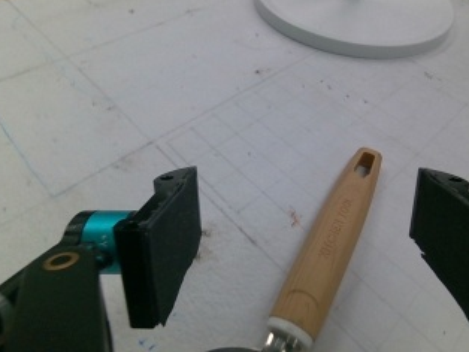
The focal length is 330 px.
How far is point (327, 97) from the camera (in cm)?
25.0
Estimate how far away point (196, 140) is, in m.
0.21
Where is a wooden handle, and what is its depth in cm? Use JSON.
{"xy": [317, 272], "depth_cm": 14.3}
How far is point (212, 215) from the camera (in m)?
0.18
